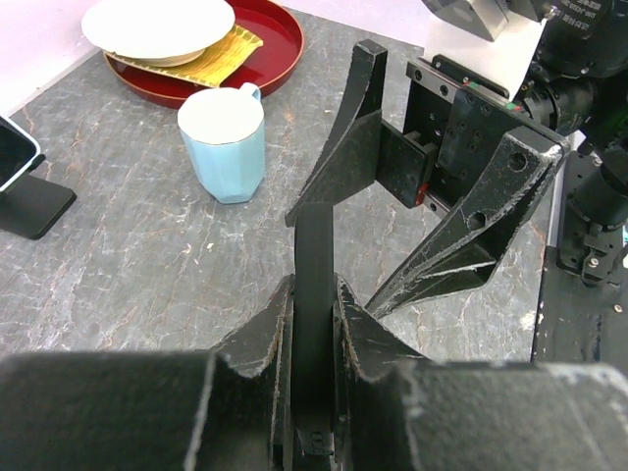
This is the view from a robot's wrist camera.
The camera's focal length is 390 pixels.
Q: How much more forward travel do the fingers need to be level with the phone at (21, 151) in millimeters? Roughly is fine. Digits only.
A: 229
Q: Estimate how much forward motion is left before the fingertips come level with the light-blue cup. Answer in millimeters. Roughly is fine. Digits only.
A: 245
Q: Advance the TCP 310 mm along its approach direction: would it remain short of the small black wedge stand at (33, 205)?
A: no
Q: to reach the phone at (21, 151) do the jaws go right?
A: no
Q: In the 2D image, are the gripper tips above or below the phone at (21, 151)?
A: below
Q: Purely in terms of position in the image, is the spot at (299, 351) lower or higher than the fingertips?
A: lower
